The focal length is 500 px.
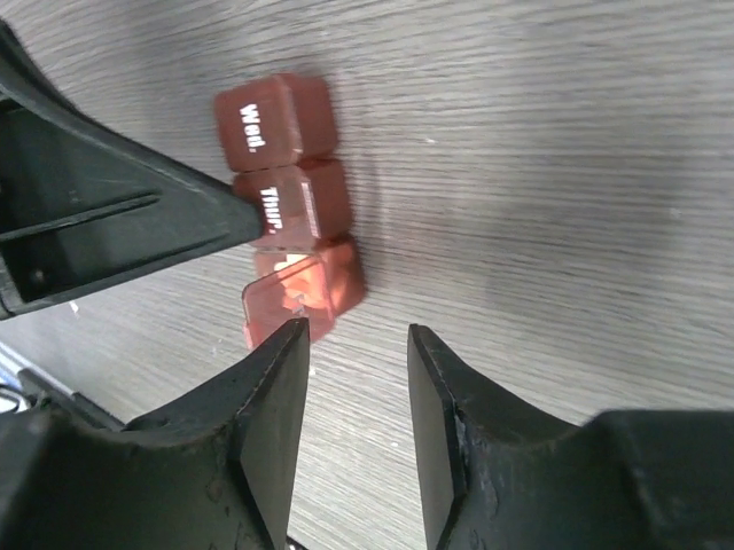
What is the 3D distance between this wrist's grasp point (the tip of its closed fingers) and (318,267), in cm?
3.4

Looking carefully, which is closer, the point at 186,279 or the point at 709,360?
the point at 709,360

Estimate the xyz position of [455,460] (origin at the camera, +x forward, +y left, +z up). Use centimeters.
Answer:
(7.2, -1.3, -2.7)

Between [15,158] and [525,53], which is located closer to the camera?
[525,53]

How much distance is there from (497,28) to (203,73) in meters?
0.13

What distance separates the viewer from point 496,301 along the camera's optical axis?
6.26 inches

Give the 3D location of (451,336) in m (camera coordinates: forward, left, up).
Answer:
(0.174, -0.029, -0.021)

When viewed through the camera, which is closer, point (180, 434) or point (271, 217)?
point (180, 434)

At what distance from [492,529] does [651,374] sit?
0.10 metres

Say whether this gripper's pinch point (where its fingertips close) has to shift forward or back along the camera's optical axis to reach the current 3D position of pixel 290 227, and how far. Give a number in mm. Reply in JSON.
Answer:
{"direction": "forward", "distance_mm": 26}

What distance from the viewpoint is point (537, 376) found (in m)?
0.16

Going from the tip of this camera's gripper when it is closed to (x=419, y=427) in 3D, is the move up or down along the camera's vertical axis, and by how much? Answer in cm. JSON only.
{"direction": "down", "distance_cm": 1.9}

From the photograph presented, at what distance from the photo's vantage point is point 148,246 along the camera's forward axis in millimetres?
169

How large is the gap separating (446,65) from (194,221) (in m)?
0.10

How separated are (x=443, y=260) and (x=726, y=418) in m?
0.13

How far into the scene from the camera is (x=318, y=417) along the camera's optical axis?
0.786 ft

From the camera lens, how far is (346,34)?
160mm

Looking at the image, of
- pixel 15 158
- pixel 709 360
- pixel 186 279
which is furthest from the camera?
pixel 186 279

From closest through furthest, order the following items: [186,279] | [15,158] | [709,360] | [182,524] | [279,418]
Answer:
[182,524] → [279,418] → [709,360] → [15,158] → [186,279]

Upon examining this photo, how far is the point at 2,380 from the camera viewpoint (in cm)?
65.6

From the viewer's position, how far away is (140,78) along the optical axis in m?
0.24

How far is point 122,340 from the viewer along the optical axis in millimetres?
359

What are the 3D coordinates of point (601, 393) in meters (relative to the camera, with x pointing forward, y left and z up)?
(0.147, -0.070, -0.035)

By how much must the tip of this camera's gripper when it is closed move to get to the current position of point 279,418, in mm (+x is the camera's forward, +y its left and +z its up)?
(-47, 14, -13)

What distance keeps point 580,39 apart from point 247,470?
4.77 inches

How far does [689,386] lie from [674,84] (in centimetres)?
7.7

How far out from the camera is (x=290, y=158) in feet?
0.54
